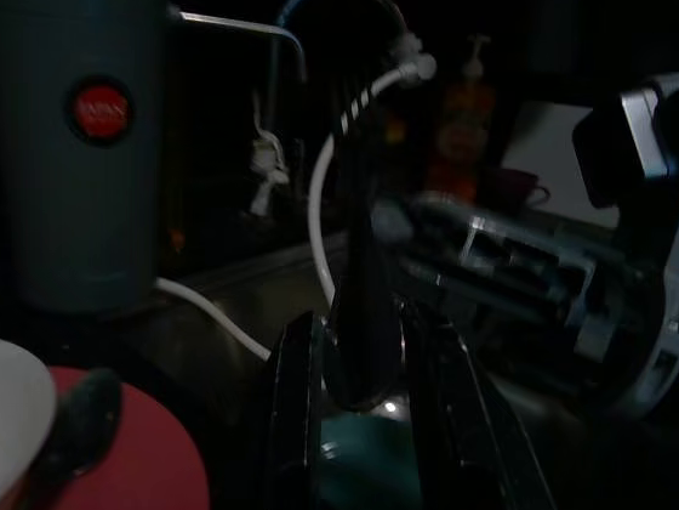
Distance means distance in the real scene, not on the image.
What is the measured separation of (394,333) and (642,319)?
101 millimetres

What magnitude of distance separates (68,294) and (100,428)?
16.5 cm

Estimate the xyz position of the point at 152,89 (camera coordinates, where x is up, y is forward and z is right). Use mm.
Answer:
(123, 357, -139)

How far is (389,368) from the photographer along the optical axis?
9.8cm

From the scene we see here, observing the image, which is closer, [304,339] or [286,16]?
[304,339]

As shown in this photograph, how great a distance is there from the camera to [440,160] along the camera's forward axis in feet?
2.593

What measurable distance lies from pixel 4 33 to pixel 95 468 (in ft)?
0.888

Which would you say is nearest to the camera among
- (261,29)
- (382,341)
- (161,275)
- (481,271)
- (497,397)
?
(497,397)

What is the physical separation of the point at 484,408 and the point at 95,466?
224 mm

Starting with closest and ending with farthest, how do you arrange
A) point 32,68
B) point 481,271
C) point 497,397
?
point 497,397 → point 481,271 → point 32,68

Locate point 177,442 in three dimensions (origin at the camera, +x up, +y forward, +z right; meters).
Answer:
(-0.095, 0.249, -0.082)

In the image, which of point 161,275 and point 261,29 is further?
point 161,275

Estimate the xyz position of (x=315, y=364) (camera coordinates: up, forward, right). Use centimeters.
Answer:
(-2.0, 9.0, -0.4)

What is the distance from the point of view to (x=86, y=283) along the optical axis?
375mm

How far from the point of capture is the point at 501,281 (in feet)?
0.492

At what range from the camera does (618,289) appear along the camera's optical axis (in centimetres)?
15.7

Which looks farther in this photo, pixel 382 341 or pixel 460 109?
pixel 460 109

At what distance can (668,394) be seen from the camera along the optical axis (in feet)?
0.528

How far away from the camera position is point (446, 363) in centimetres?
8.4

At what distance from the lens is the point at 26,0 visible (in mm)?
295

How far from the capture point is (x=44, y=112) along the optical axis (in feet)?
1.048

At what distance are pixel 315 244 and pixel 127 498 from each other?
268mm
